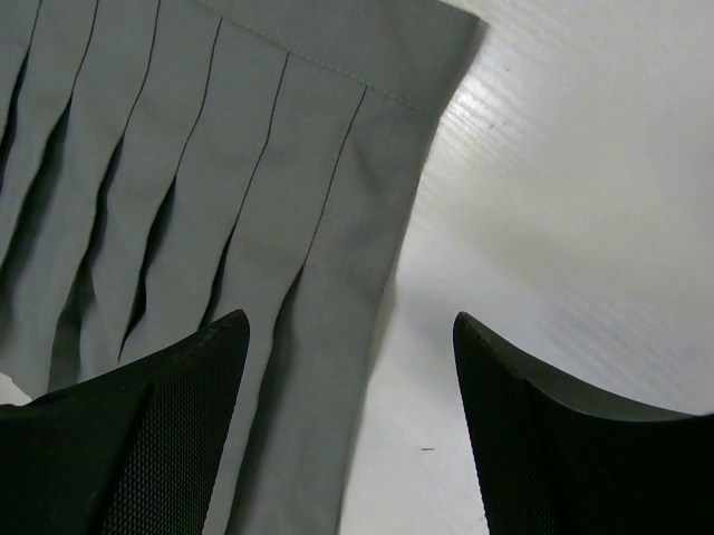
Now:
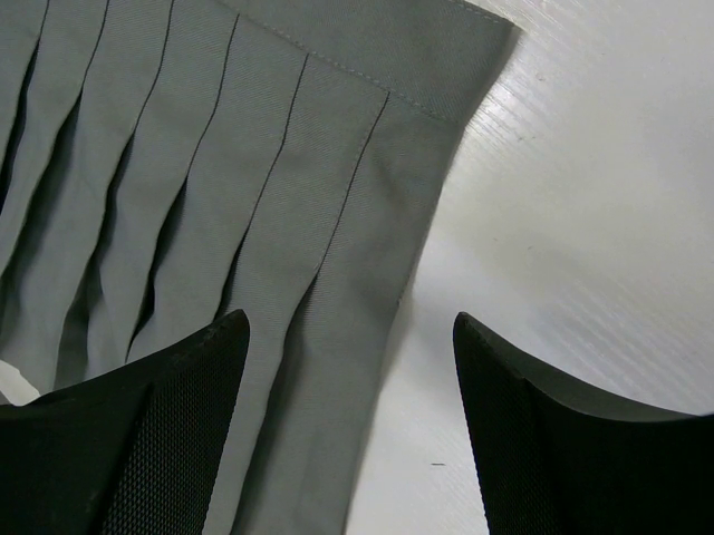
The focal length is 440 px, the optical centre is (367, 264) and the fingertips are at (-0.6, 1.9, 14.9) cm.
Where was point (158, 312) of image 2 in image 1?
[150, 313]
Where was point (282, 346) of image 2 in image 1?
[271, 338]
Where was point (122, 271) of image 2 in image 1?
[113, 272]
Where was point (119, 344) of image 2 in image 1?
[112, 348]
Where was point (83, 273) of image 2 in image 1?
[74, 276]
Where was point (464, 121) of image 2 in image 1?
[437, 111]
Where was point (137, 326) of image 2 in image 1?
[129, 328]
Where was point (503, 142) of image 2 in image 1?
[476, 130]
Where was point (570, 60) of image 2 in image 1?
[535, 51]
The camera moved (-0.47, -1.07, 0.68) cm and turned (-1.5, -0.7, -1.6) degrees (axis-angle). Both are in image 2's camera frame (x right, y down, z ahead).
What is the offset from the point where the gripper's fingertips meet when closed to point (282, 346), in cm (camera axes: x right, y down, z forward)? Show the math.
In image 1: (271, 338)
Lens distortion: small
Without the rotation = (271, 338) rotated by (1.5, 0.7, 1.6) degrees = (275, 323)
Disparity in y = 323 - 346 = -23 px
Pixels from centre = 323 - 264 = 59 px
Depth = (focal length * move down - pixels from centre * move ahead) / disparity = (440 * (-1.07) - 59 * 0.68) / (-23) = (-470.8 - 40.12) / (-23) = -510.92 / (-23) = 22.2 cm
Right of the camera = (x - centre x) * depth / focal length = (282 - 367) * 22.2 / 440 = -4.3 cm
Down from the camera = (y - centre y) * depth / focal length = (346 - 264) * 22.2 / 440 = 4.1 cm
Offset = (right, down, depth) - fingertips = (-4.3, 4.1, 22.2) - (-0.6, 1.9, 14.9) = (-3.7, 2.2, 7.3) cm
Between the fingers? no
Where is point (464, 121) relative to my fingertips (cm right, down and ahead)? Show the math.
In image 1: (437, 111)
Lens distortion: small
Without the rotation = (437, 111) rotated by (1.5, 0.7, 1.6) degrees = (448, 100)
Disparity in y = 100 - 121 = -21 px
Pixels from centre = 100 - 264 = -164 px
Depth = (focal length * move down - pixels from centre * move ahead) / disparity = (440 * (-1.07) - (-164) * 0.68) / (-21) = (-470.8 - (-111.52)) / (-21) = -359.28 / (-21) = 17.1 cm
Right of the camera = (x - centre x) * depth / focal length = (464 - 367) * 17.1 / 440 = 3.8 cm
Down from the camera = (y - centre y) * depth / focal length = (121 - 264) * 17.1 / 440 = -5.6 cm
Offset = (right, down, depth) - fingertips = (3.8, -5.6, 17.1) - (-0.6, 1.9, 14.9) = (4.4, -7.5, 2.2) cm
Between the fingers? no
